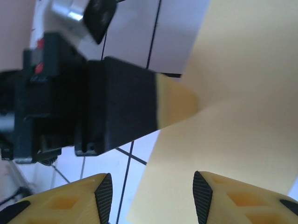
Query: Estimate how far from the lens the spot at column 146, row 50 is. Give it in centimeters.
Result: 21.8cm
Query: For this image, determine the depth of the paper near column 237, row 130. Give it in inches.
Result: 5.7in
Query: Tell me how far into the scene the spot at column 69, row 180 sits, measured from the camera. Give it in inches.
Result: 12.7in
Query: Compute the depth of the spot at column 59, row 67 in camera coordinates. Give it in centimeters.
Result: 9.3cm
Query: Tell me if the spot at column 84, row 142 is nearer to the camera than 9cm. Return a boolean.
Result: false
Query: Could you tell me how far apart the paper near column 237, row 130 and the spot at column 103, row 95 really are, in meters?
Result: 0.106m
